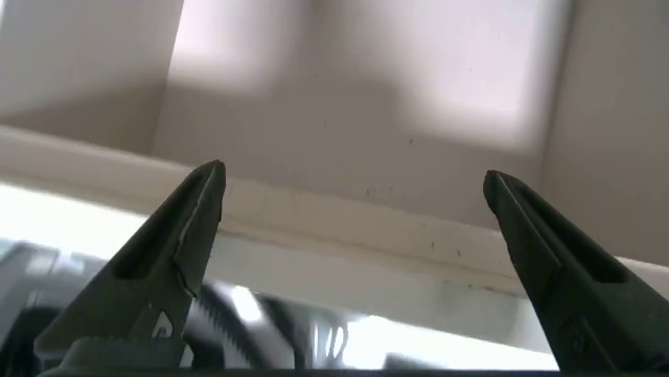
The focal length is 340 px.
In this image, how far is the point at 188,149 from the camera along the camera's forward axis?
0.829 feet

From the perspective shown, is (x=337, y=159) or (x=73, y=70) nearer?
(x=73, y=70)

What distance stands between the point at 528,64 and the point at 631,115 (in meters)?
0.082

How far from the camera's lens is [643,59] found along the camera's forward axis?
0.186 m

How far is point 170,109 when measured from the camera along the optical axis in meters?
0.249

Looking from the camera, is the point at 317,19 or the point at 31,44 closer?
the point at 31,44

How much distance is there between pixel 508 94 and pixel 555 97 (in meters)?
0.033

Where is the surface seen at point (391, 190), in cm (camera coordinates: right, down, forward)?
(4.5, 0.2, 25.5)

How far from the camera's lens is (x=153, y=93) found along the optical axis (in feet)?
0.779

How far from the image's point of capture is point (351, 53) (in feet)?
0.833

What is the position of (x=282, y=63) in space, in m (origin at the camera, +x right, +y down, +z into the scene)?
(-0.037, -0.093, 0.256)

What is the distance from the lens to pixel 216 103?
0.844 ft

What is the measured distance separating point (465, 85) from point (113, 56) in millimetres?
233

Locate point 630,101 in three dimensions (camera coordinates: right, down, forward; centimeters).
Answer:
(16.7, -4.8, 18.8)

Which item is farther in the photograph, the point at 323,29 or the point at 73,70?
the point at 323,29

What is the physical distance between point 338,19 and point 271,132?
0.098m

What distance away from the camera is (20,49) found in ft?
0.507

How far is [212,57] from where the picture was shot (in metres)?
0.257

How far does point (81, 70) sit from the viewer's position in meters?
0.185

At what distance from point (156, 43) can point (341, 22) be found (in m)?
0.132

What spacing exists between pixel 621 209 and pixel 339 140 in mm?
173
